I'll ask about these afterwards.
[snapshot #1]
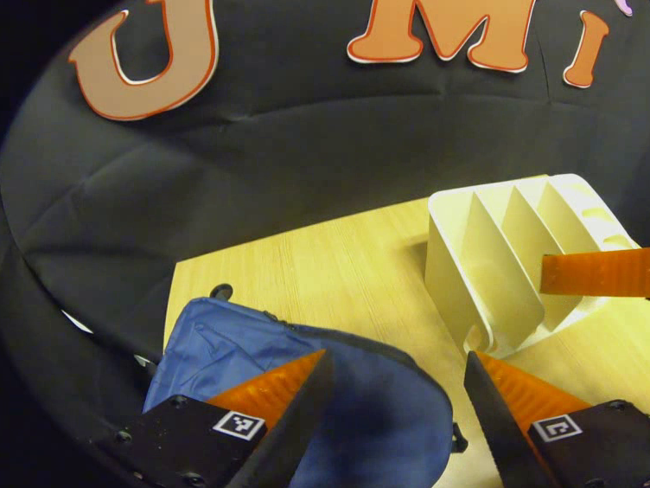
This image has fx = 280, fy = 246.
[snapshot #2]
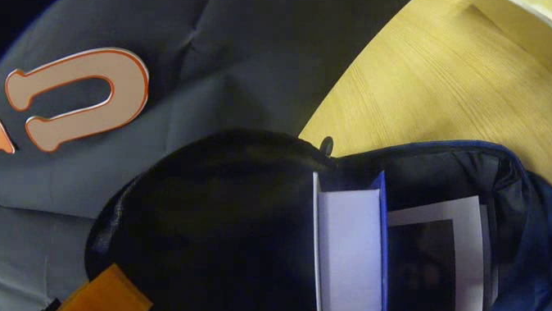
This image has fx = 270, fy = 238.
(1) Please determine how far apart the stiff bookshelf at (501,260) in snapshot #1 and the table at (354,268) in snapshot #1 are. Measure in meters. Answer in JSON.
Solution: {"answer_m": 0.279}
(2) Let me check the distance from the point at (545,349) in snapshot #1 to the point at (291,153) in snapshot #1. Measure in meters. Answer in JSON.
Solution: {"answer_m": 0.583}
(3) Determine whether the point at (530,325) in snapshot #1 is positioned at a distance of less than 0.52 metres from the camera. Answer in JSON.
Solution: {"answer": true}
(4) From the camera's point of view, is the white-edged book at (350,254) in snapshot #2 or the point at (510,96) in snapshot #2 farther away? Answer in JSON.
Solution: {"answer": "point at (510,96) in snapshot #2"}
